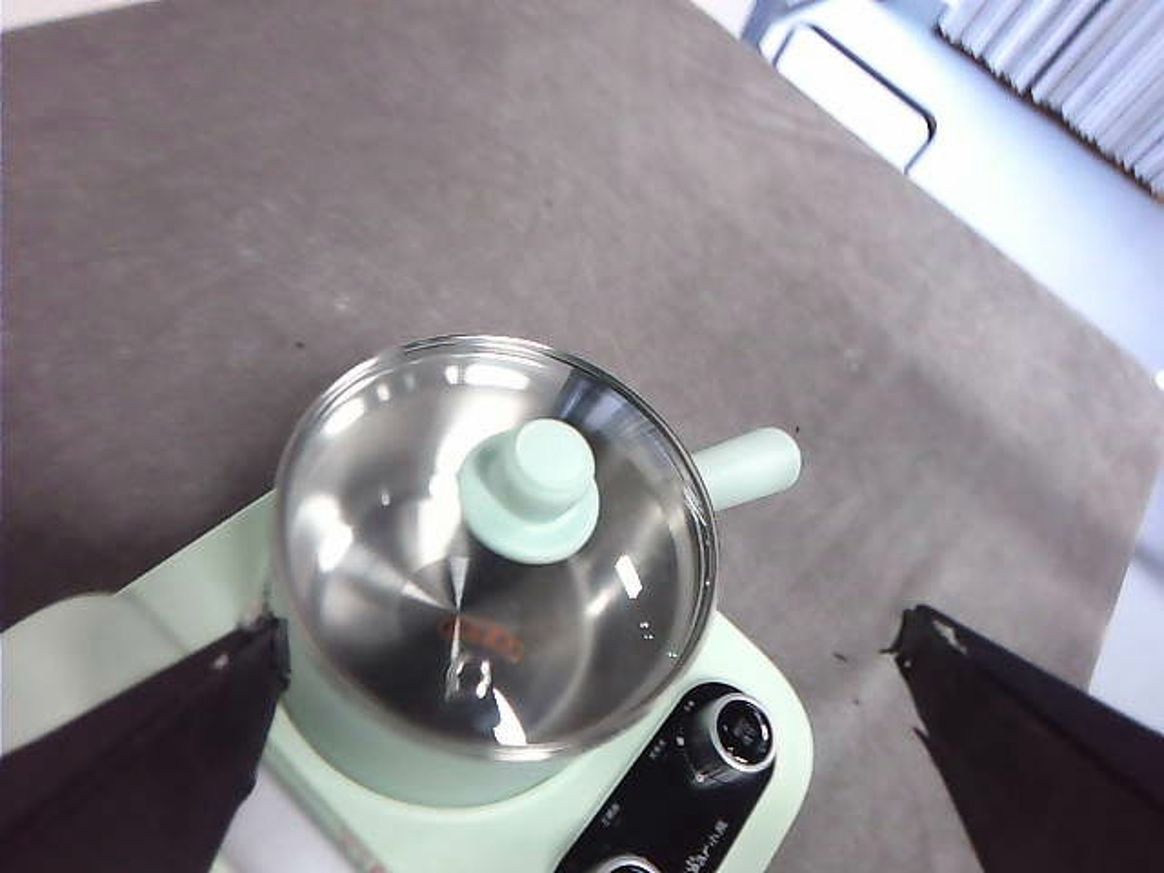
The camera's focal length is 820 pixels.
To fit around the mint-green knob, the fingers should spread 4.3 centimetres.
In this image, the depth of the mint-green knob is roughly 25.7 centimetres.
